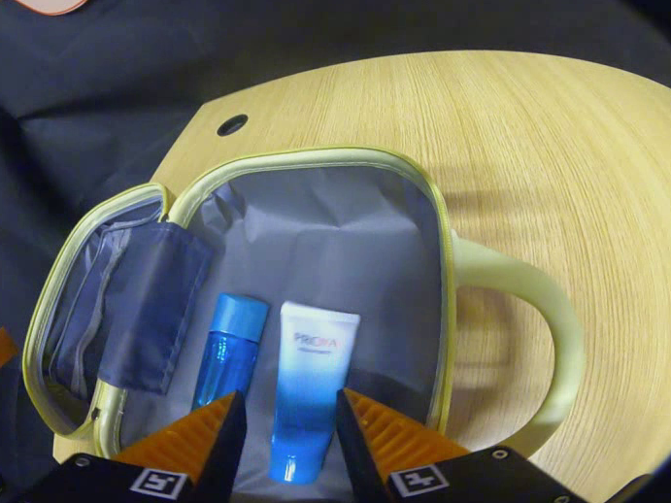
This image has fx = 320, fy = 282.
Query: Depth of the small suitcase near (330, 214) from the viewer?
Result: around 258 mm
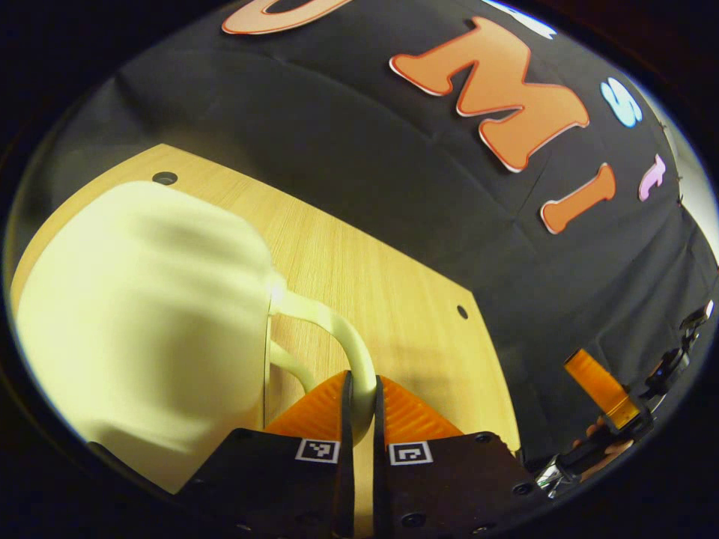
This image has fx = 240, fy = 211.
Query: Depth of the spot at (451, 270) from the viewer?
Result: around 693 mm
